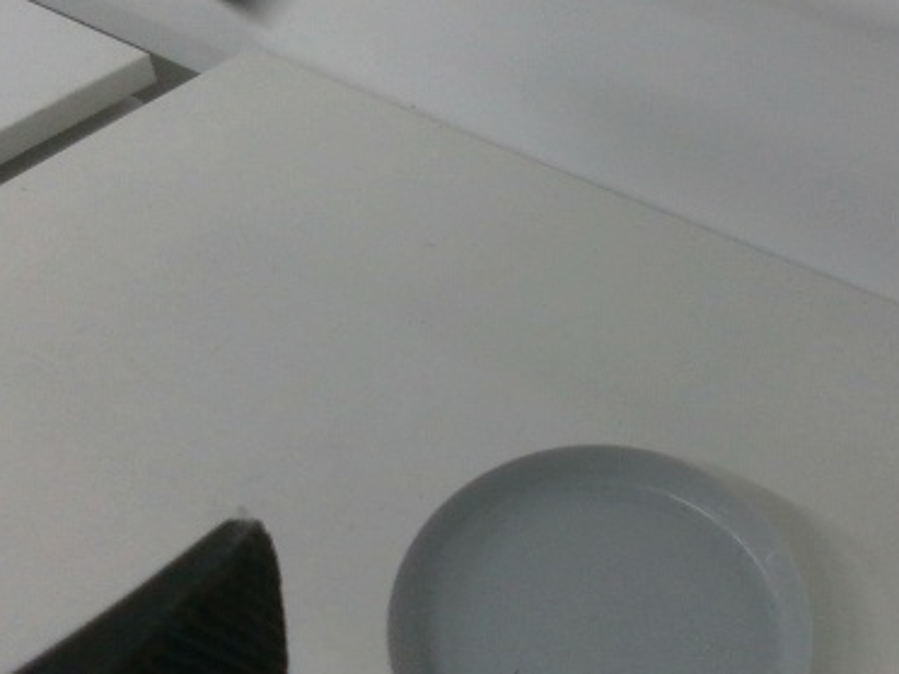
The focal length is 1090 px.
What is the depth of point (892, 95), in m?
0.601
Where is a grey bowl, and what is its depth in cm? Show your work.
Position in the image: (602, 619)
Opposite edges: (392, 597), (810, 597)
Span in the image = 810 - 392 = 418 px
Physical span ≈ 19.2 cm
Distance = focal length × physical span / span in the image = 1090 × 19.2 / 418 = 50.1 cm
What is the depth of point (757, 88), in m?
0.652
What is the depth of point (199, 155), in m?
0.772
